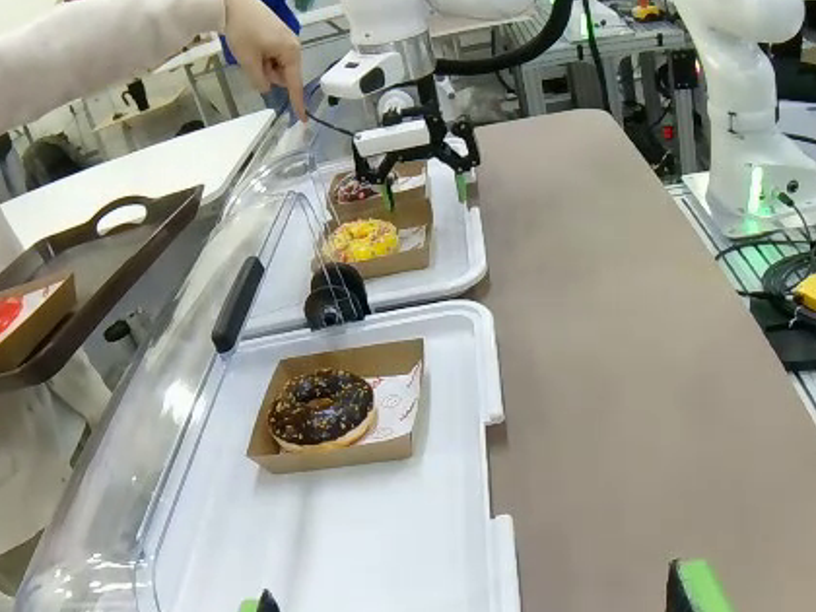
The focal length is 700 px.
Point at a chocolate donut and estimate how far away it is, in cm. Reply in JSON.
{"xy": [323, 408], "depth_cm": 58.8}
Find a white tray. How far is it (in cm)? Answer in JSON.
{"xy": [383, 562], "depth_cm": 48.3}
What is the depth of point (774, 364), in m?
0.545
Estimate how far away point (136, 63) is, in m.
0.670
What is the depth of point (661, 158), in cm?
259.9
